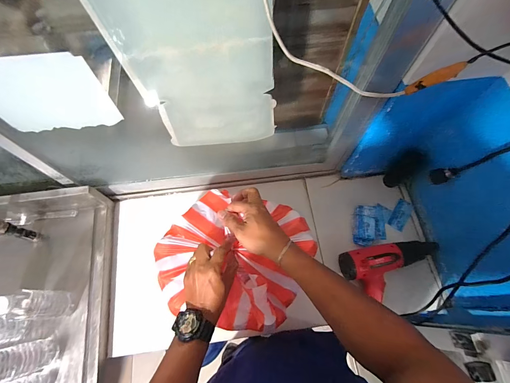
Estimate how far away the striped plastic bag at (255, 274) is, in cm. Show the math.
Edge pixels: (153, 252), (317, 252)
Real span ≈ 32.6 cm
Span in the image = 317 - 153 = 164 px
Focal length ≈ 270 px
Depth = focal length * real span / span in the image = 270 * 32.6 / 164 = 53.7 cm
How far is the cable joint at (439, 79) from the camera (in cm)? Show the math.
Edge pixels: (405, 88), (467, 66)
Real span ≈ 10.7 cm
Span in the image = sqrt((467 - 405)^2 + (88 - 66)^2) = 66 px
Depth = focal length * real span / span in the image = 270 * 10.7 / 66 = 43.8 cm
